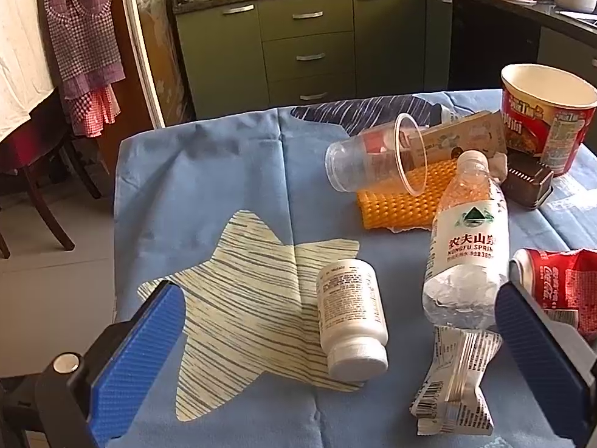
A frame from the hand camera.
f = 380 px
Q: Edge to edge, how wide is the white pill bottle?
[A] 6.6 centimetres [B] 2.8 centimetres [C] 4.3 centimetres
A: C
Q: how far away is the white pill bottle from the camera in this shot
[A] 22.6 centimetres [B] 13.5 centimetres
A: A
